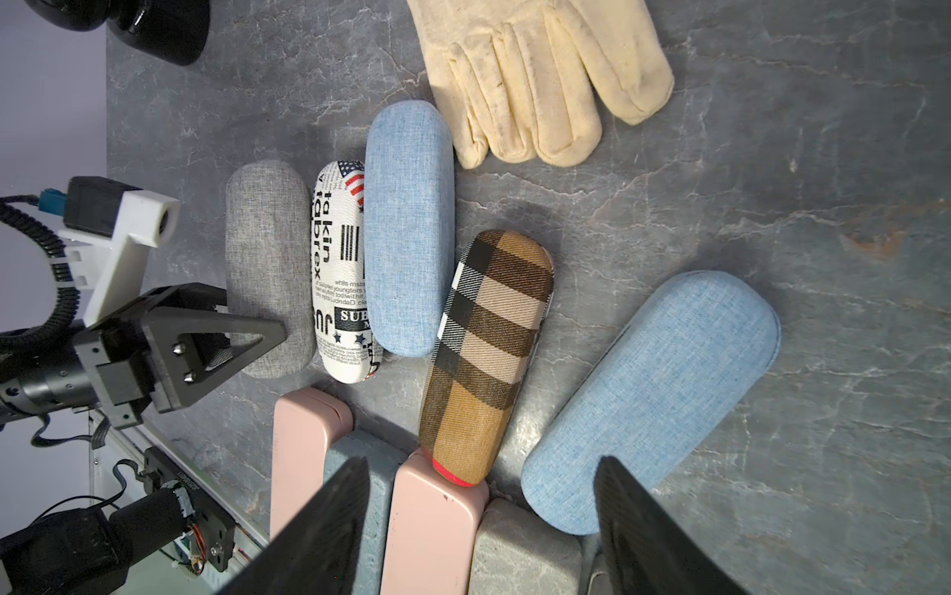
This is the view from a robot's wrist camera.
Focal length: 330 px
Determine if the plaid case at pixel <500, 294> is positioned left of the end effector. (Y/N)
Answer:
N
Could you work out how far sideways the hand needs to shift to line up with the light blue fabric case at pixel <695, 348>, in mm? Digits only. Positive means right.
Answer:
+101
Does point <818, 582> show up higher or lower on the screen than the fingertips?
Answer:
lower
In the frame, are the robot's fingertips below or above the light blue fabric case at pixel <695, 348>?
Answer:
below
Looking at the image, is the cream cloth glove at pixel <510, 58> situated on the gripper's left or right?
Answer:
right
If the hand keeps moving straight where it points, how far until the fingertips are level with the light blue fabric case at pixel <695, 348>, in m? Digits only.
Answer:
0.066
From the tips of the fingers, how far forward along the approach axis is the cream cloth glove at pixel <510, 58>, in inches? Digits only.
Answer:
6.9
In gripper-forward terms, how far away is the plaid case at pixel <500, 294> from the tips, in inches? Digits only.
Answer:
4.1
